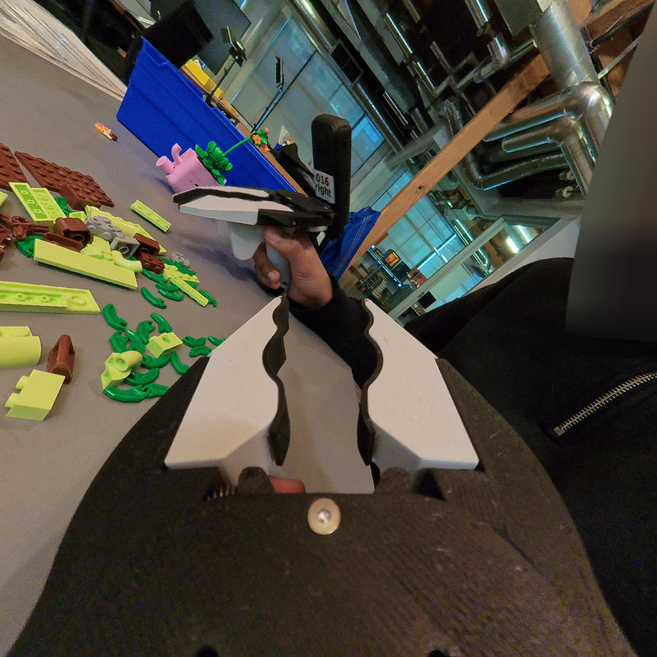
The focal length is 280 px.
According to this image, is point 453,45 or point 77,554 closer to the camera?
point 77,554

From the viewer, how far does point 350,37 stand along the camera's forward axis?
13.832 feet

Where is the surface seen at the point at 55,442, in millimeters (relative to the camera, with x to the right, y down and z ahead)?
(-101, 42, 102)

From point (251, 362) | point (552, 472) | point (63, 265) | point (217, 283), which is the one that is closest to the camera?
point (251, 362)

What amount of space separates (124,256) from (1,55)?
28.1 cm

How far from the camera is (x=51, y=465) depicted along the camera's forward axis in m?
0.097

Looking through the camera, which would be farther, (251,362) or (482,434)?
(251,362)

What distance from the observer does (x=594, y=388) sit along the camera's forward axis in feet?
0.740

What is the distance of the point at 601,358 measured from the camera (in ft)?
0.772

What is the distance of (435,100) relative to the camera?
12.475ft

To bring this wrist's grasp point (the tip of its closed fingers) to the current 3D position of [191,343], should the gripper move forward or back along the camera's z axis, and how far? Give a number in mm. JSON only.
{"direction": "forward", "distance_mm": 34}

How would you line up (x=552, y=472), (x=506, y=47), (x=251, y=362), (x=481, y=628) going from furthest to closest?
(x=506, y=47) > (x=552, y=472) > (x=251, y=362) > (x=481, y=628)

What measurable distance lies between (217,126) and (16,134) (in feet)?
0.782

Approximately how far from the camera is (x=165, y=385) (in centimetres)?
15.3

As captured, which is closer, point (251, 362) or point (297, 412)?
point (251, 362)

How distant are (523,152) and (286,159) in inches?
109.56

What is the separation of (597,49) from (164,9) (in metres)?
3.506

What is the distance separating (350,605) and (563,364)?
29.8 cm

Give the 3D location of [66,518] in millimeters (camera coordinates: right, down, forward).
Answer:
(-86, 63, 91)

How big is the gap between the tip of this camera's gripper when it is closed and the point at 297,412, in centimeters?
11.7

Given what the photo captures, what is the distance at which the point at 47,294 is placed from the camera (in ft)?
0.434

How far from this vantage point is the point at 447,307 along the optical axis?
1.352 feet

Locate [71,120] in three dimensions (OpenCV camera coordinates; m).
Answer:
(-0.261, -0.211, 0.280)

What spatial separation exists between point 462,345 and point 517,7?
9.642ft

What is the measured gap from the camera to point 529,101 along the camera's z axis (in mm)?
2686

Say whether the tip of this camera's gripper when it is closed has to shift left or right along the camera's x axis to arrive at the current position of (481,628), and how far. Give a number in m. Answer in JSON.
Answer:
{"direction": "right", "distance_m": 0.021}

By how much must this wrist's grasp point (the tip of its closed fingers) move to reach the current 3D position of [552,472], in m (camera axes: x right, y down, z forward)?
(0.171, 0.125, 0.058)
